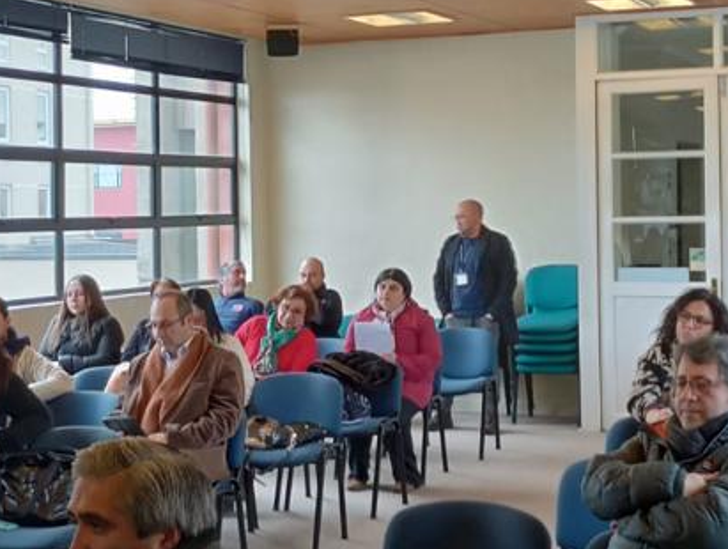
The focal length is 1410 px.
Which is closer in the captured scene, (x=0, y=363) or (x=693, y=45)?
(x=0, y=363)

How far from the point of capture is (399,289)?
8515mm

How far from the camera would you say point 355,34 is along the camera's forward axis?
453 inches

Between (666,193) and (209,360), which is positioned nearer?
(209,360)

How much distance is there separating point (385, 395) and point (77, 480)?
16.6 feet

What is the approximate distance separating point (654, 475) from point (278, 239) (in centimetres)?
885

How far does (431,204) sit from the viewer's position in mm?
11797

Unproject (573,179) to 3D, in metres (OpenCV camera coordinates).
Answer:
(1.68, -0.77, 11.36)

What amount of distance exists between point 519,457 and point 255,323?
1.98 meters

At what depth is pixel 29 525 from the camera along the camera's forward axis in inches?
207

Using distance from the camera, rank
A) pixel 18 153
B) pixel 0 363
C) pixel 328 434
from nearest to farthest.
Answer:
pixel 0 363
pixel 328 434
pixel 18 153

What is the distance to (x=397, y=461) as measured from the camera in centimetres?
798

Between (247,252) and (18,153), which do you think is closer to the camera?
(18,153)

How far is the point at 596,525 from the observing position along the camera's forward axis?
467 centimetres

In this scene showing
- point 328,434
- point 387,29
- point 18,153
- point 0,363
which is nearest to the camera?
point 0,363

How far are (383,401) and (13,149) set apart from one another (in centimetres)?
346

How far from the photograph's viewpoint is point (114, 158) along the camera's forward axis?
10.5 m

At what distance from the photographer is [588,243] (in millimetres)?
10229

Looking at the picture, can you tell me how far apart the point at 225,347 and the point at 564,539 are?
6.56ft

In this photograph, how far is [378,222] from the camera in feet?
39.2

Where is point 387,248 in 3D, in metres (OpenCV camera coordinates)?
(0.19, -0.22, 11.93)

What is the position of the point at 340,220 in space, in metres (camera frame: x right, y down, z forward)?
(-0.20, -0.46, 12.04)

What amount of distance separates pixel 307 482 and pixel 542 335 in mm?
3527
